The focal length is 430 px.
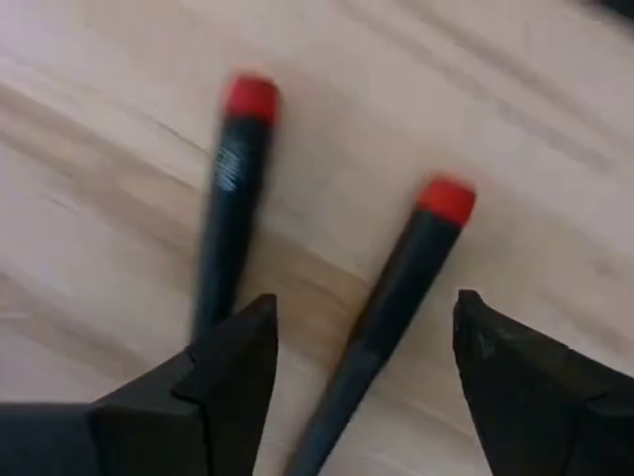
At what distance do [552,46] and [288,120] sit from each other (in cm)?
7.7

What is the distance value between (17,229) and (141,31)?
0.068 metres

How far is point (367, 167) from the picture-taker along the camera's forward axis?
12.2 centimetres

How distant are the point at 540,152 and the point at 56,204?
0.462 ft

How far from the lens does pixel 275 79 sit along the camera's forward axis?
0.394ft

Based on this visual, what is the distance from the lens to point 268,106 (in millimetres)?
118

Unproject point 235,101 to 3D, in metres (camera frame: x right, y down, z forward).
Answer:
(-0.022, -0.037, 0.118)

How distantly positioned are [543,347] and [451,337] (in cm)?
5.3

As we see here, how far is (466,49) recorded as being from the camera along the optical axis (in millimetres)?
118

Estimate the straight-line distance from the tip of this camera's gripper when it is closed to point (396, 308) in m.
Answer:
0.015

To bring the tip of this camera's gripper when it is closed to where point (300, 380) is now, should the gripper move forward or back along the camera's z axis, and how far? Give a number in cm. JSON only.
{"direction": "forward", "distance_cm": 2.0}

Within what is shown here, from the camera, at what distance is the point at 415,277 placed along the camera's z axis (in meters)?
0.119

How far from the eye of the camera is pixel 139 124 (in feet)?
0.403

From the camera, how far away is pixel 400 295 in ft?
0.393

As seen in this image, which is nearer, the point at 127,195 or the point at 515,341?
the point at 515,341

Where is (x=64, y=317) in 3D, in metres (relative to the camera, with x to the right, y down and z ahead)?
(-0.076, 0.024, 0.129)

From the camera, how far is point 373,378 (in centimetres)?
12.6

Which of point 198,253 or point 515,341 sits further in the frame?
point 198,253

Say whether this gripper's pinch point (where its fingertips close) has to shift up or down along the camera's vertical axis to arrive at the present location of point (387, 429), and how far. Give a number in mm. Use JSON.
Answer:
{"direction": "down", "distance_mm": 39}

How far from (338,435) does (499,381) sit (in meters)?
0.065

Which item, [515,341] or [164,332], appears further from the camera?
[164,332]

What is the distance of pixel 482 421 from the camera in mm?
87

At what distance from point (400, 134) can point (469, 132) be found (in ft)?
0.064

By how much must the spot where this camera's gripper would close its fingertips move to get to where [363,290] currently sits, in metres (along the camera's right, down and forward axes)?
(0.001, -0.005, 0.016)

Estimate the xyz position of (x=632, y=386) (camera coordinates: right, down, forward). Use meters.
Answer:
(0.047, 0.022, 0.061)
